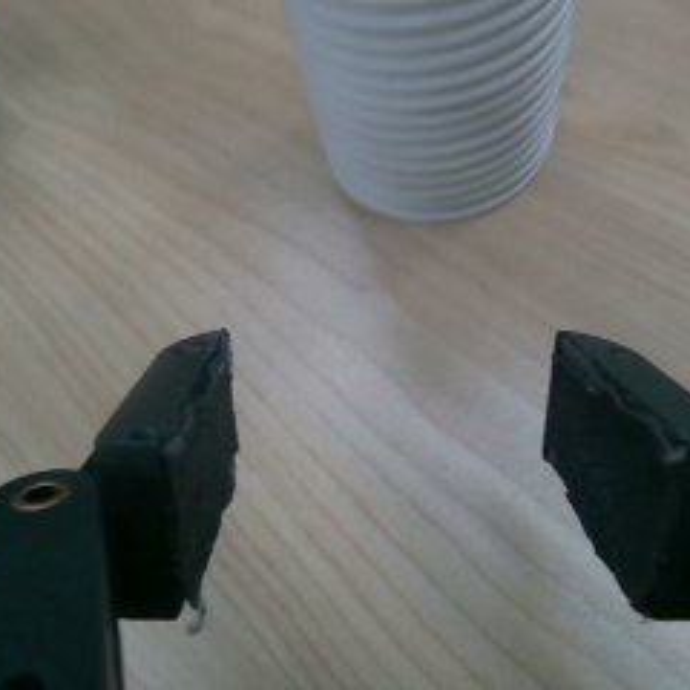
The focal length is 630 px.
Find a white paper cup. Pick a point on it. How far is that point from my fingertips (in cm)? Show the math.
Where the fingertips would meet: at (390, 381), depth ≈ 11.2 cm
White paper cup: at (432, 73), depth ≈ 13.9 cm
Ahead = object depth - fingertip depth = 13.9 - 11.2 = 2.7 cm
Right of the fingertips ≈ 1.2 cm
Down from the fingertips ≈ -6.7 cm
Total distance = √(ahead² + right² + down²) = √(2.7² + 1.2² + (-6.7)²) = 7.3 cm
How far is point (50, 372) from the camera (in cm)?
18.9
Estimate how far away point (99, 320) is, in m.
0.19
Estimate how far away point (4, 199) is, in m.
0.23
